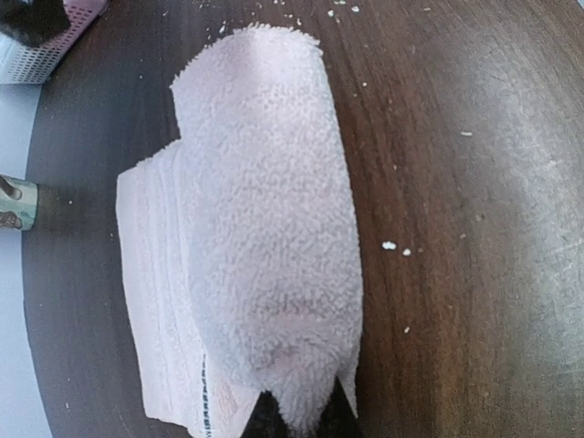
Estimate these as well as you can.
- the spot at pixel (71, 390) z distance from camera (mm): 250
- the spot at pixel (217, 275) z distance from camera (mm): 79
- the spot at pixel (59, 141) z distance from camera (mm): 305
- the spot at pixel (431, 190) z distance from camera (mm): 105
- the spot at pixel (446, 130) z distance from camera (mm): 103
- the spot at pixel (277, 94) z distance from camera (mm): 84
